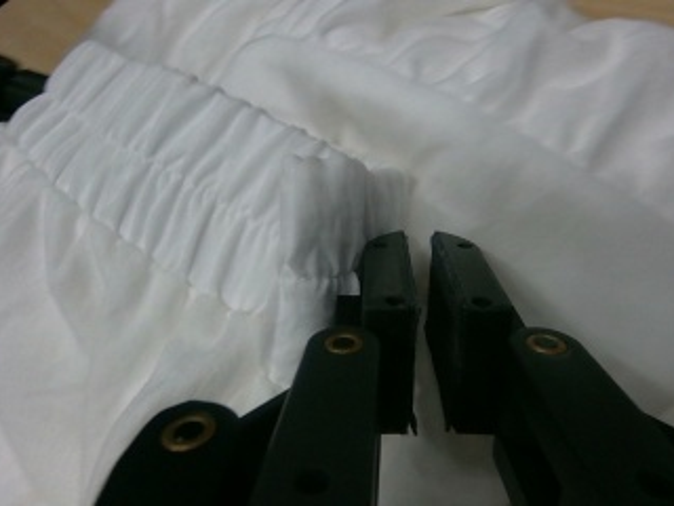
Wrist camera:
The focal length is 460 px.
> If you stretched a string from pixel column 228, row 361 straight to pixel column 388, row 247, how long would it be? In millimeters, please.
It's about 64 mm.
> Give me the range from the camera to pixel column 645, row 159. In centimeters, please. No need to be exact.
Around 13 cm.
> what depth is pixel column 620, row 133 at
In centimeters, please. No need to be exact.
The depth is 14 cm.
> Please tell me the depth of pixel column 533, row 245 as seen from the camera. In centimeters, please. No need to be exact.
13 cm from the camera.
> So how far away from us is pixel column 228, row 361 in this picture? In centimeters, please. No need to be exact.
Around 14 cm.
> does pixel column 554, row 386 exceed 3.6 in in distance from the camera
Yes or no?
no
